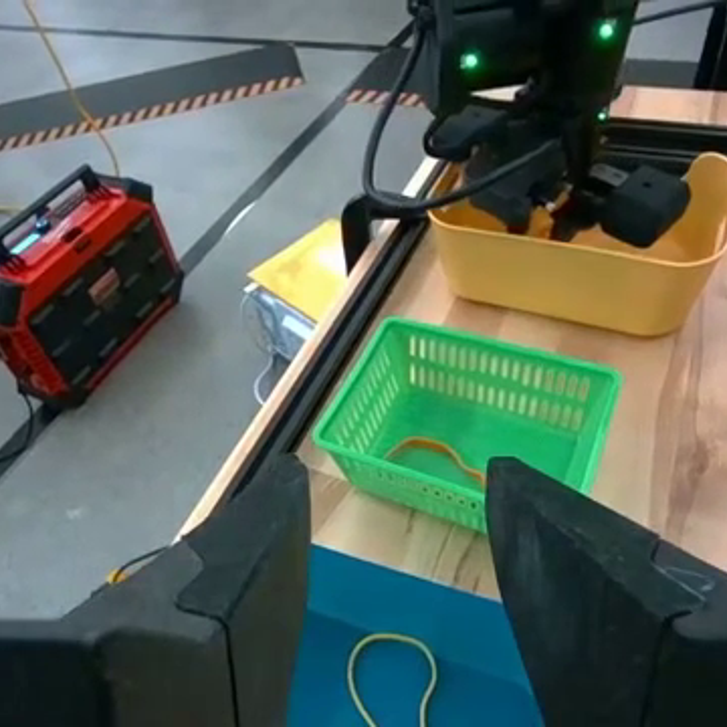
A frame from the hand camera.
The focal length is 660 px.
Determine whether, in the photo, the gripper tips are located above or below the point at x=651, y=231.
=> below
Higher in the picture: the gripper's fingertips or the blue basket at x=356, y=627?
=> the gripper's fingertips
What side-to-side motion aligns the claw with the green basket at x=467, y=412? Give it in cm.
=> right by 7.4 centimetres
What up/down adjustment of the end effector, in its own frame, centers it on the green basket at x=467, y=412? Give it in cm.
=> down by 12.2 centimetres
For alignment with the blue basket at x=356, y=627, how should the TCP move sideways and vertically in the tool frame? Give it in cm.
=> left by 0.3 centimetres, then down by 19.5 centimetres
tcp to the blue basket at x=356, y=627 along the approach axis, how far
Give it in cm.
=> 18.7 centimetres
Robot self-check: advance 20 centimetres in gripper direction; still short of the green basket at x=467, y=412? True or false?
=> true
